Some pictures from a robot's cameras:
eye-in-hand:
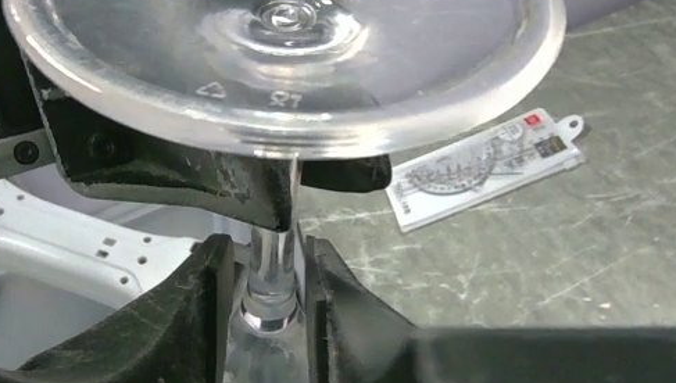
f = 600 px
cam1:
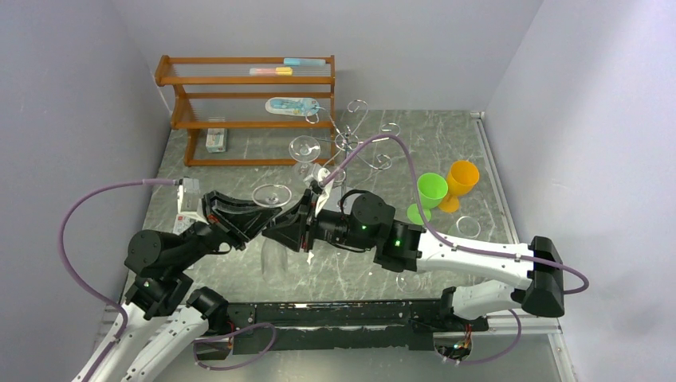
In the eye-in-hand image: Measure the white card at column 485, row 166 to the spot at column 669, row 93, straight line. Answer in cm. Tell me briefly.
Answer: That's roughly 18 centimetres.
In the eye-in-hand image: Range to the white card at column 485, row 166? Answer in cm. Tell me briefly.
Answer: 59 centimetres.
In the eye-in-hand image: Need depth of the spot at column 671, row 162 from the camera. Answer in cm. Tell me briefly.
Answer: Estimated at 53 centimetres.
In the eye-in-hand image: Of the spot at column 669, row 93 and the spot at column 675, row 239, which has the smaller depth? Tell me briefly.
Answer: The spot at column 675, row 239 is in front.
